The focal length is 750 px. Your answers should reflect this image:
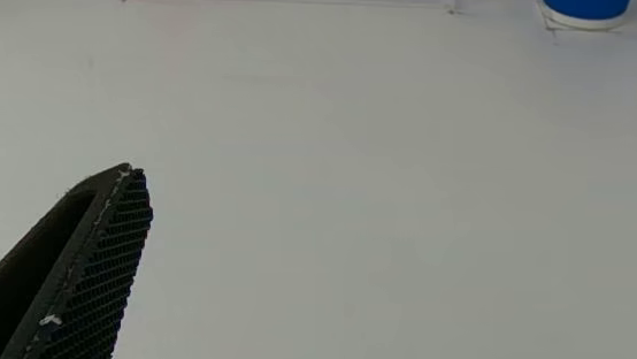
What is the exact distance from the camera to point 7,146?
0.387 m

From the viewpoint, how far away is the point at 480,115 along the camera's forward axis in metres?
0.413

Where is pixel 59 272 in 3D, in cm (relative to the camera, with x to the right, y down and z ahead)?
(-3.4, 1.2, 9.9)

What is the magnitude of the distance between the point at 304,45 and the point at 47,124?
0.533ft

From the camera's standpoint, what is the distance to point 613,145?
389 millimetres

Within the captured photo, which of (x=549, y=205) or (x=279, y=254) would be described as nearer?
(x=279, y=254)

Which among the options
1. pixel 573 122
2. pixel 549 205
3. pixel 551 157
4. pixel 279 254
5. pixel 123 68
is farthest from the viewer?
pixel 123 68

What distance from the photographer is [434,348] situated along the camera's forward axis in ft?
0.911

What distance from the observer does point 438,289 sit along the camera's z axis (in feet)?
0.994

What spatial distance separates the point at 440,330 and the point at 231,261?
0.093 metres

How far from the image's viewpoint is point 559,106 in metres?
0.420

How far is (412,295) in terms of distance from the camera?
0.301 metres

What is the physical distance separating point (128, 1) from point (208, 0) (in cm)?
5.5

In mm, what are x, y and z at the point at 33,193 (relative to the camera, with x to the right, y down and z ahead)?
(-131, 7, 357)

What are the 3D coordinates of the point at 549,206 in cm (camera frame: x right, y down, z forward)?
(10.9, 1.3, 34.7)

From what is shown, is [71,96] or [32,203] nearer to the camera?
[32,203]

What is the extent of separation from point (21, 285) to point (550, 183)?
303 mm

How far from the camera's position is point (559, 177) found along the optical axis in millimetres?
366

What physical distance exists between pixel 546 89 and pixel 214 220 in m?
0.218

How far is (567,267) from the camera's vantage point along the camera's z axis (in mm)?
312

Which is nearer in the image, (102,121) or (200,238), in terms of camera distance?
(200,238)

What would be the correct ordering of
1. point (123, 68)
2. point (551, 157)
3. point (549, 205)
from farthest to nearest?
point (123, 68), point (551, 157), point (549, 205)

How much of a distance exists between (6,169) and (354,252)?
17.7 centimetres
